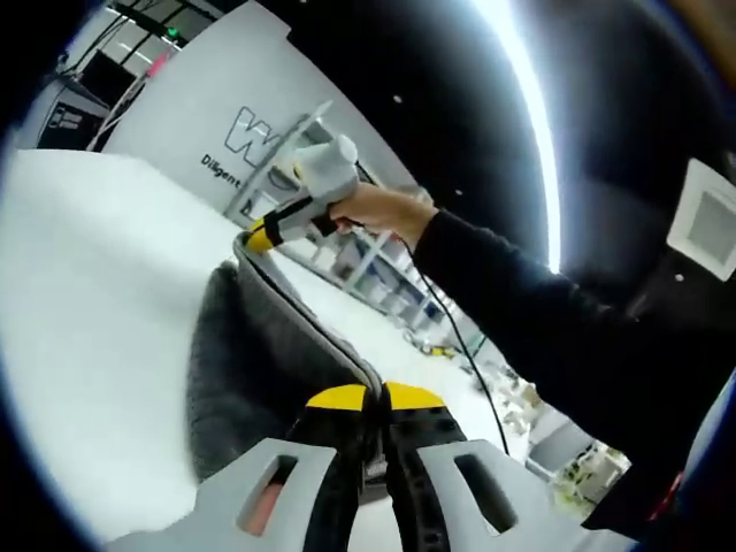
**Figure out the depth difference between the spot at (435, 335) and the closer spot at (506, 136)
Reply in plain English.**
Just about 287 cm.

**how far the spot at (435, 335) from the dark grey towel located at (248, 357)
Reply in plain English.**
About 497 cm apart.

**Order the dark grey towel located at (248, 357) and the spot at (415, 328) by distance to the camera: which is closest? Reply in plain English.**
The dark grey towel located at (248, 357) is closer to the camera.

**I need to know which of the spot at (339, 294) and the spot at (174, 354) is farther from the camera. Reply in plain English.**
Farther: the spot at (339, 294)

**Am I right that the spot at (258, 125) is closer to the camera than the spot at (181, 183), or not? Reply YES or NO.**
NO

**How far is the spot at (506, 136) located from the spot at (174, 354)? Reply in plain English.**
Looks like 282 cm.

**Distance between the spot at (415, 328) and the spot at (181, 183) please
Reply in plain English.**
It comes to 406 cm.

